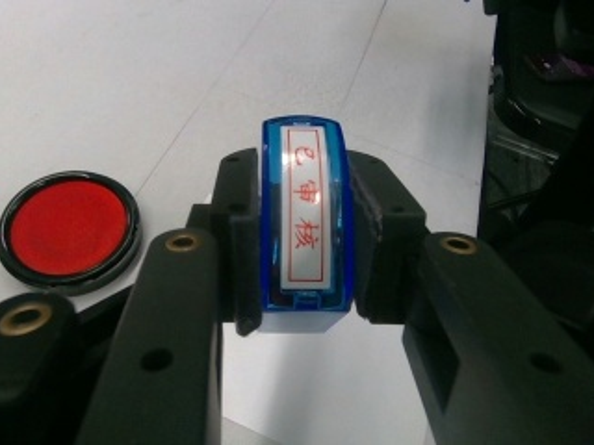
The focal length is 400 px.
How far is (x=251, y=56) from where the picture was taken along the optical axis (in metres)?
0.310

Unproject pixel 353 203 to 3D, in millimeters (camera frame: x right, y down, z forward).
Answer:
(14, -5, 100)

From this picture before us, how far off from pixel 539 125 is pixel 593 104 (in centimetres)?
46.3

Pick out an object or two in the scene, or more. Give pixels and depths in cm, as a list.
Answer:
- stamp [305, 223]: 9.8 cm

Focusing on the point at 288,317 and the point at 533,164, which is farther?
the point at 533,164

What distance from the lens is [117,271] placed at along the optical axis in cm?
19.7

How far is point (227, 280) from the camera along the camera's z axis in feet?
0.295

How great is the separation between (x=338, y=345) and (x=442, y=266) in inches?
5.54

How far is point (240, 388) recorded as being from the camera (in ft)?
0.606

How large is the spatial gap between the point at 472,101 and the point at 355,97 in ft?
0.322

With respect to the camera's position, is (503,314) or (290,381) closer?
(503,314)

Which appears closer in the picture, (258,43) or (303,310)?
(303,310)

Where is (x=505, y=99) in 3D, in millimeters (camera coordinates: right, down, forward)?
(378, -225, 754)

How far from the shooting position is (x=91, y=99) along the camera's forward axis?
26.0 cm

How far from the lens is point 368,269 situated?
0.298ft

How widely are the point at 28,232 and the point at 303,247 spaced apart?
16.4 cm

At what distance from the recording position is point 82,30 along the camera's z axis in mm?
293

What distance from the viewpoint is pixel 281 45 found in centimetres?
32.4
